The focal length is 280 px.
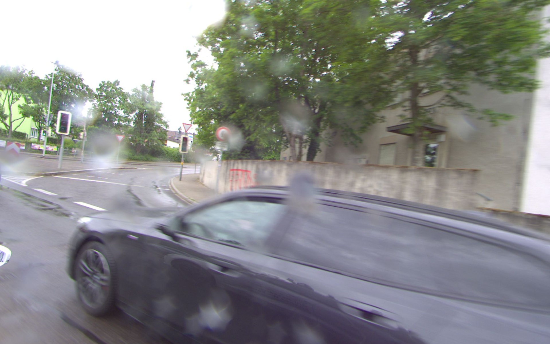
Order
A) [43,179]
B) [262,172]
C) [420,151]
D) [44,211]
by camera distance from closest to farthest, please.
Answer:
[44,211] < [420,151] < [262,172] < [43,179]

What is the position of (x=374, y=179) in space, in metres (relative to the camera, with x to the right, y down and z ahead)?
(2.85, -0.02, 8.16)

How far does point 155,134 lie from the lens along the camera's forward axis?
53693 millimetres

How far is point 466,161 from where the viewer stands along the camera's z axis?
1111cm

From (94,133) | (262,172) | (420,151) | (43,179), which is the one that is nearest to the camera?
(420,151)

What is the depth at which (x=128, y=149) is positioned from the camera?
56.2 meters

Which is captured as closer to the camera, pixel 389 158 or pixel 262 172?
pixel 262 172

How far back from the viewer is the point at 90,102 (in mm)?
49946

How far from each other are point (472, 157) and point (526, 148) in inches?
71.2

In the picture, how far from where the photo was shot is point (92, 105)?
49623mm

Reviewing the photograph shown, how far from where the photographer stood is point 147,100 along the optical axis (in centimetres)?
5757

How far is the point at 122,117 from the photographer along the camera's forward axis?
162 ft

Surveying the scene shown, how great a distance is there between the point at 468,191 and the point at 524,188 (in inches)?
171

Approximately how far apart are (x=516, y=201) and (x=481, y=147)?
2.30 m

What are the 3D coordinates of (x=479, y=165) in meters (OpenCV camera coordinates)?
(7.62, -0.51, 10.62)

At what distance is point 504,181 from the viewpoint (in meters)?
9.74

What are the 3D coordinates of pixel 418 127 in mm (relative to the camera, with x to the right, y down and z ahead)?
(4778, -1661, 9460)

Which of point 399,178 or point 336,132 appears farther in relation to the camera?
point 336,132

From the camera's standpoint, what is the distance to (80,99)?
47.4 metres

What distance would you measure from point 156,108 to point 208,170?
41.8m

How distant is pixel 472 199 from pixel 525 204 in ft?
14.4

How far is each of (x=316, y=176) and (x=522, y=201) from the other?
21.9 ft

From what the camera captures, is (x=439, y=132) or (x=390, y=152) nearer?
(x=439, y=132)
